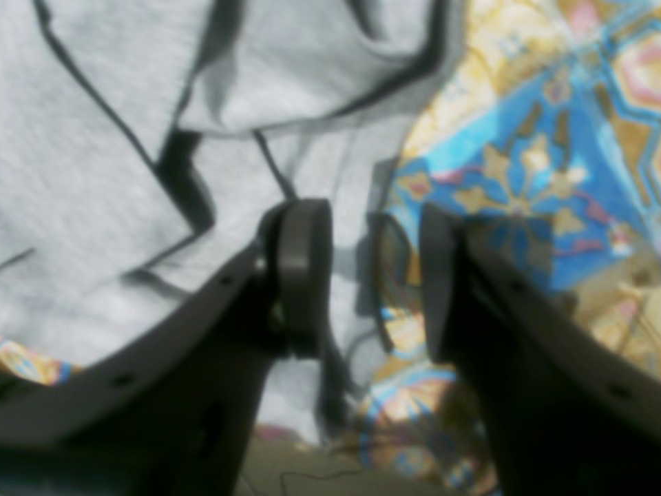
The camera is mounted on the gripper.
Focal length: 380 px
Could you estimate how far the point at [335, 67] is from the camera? ~12.8 cm
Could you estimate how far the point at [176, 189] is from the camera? ~17.8 cm
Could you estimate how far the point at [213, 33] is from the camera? ~14.4 cm
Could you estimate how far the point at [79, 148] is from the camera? ~15.6 cm
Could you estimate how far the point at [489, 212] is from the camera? ~16.7 cm
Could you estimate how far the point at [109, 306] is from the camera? ~20.1 cm
